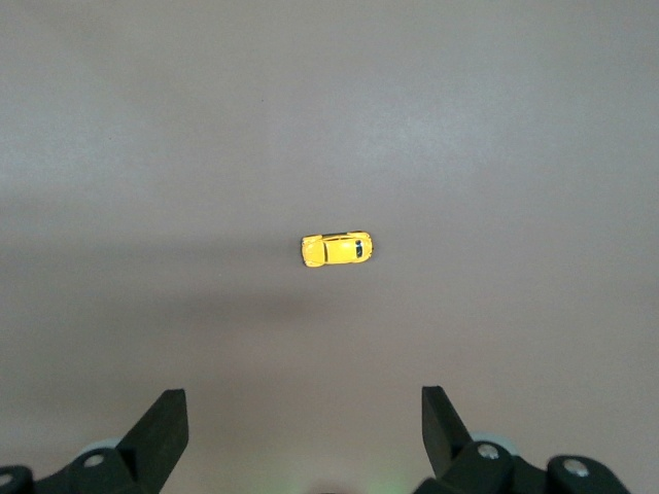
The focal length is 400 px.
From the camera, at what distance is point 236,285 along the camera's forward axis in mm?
638

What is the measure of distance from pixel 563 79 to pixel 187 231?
0.600 meters

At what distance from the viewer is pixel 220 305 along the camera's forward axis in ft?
2.117

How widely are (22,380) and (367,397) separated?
0.597 metres

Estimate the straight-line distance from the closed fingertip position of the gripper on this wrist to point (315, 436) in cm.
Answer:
57.6

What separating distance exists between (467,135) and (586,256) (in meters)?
0.260

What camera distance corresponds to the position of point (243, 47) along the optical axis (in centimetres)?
57.7

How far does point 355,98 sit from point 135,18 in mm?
343

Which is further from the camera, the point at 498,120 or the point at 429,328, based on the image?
the point at 429,328

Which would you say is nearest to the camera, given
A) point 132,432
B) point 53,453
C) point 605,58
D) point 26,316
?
point 132,432

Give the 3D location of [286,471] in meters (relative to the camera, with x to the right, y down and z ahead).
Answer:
(-0.079, 0.391, 0.693)

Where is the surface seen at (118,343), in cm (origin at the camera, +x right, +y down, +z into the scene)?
(-35.8, 15.9, 66.6)

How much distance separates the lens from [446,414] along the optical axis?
124 millimetres

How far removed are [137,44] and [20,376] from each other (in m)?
0.590

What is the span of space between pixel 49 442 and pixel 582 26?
42.73 inches

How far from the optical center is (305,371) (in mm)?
657

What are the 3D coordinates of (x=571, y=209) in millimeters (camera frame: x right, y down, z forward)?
(359, -59, 591)

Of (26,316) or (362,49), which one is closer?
(362,49)

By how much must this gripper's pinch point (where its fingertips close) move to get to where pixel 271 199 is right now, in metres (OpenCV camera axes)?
(-0.082, -0.136, 0.449)

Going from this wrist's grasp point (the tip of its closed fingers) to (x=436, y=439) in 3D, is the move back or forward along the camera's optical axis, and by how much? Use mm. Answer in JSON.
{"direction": "back", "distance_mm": 31}

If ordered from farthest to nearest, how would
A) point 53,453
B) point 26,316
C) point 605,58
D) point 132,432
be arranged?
1. point 53,453
2. point 26,316
3. point 605,58
4. point 132,432

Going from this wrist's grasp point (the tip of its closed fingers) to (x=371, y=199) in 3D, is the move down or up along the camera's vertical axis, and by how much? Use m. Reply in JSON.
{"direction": "up", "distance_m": 0.135}

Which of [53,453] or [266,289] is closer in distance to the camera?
[266,289]

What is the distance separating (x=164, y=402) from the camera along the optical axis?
136 mm

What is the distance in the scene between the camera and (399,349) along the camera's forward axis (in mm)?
642

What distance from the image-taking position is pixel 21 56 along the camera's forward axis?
1.951ft

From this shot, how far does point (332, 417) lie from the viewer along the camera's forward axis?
66.9cm
